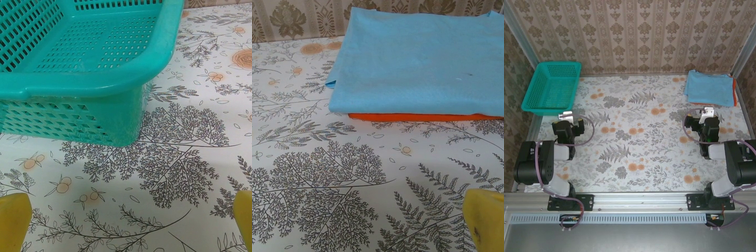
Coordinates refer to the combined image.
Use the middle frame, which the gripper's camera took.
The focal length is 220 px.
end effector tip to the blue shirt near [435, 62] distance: 20 cm
